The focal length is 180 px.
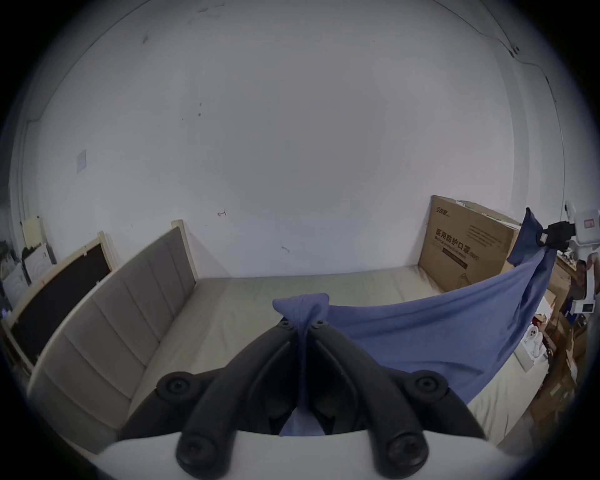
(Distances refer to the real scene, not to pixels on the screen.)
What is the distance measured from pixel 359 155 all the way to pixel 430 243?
0.728 m

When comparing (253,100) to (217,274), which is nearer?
(253,100)

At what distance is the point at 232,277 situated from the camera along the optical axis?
3.341ft

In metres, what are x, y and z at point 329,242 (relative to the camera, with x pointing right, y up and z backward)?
(0.162, -0.008, -0.977)

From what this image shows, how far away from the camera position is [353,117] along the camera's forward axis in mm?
719

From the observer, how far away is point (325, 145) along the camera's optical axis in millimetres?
776

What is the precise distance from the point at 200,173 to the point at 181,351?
0.837 meters

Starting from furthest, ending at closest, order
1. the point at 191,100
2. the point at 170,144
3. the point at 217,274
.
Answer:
the point at 217,274 → the point at 170,144 → the point at 191,100

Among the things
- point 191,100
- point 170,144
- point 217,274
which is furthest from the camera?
point 217,274

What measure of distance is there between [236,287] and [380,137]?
3.661ft

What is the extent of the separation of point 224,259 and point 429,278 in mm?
1270

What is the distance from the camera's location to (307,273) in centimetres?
104.5

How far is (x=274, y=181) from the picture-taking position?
0.834 metres

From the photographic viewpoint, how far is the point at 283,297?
853 millimetres

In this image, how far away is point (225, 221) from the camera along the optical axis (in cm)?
89.5

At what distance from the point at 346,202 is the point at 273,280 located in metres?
0.585

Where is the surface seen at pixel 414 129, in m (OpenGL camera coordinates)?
(0.640, 0.626, -0.734)

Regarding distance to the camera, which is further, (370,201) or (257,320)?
(370,201)

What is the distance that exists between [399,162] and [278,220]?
736mm

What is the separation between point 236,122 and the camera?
70.3 centimetres

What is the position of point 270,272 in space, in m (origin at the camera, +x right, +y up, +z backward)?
(-0.178, -0.186, -1.029)

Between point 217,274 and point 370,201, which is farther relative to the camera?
point 217,274

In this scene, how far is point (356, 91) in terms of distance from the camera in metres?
0.658
